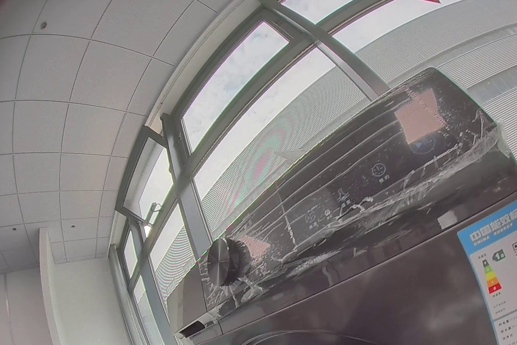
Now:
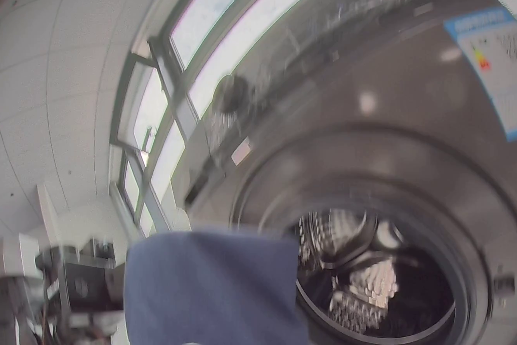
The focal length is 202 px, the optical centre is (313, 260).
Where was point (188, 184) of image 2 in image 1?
[183, 322]
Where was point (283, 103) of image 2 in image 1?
[278, 298]
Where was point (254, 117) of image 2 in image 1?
[249, 296]
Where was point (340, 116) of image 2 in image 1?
[336, 327]
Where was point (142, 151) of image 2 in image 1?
[145, 223]
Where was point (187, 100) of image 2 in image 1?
[192, 185]
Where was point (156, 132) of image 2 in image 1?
[160, 208]
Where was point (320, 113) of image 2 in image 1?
[316, 318]
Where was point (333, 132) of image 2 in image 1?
[329, 338]
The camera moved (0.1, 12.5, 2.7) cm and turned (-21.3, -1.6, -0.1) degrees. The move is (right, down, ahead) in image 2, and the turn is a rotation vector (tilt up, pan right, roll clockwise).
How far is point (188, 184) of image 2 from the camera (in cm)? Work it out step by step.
Match in image 1: (183, 322)
Lens distortion: too large to triangulate
Depth by eye ≈ 32.0 cm
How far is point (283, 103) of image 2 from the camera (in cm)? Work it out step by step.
Match in image 1: (278, 298)
Lens distortion: too large to triangulate
Depth by eye ≈ 17.7 cm
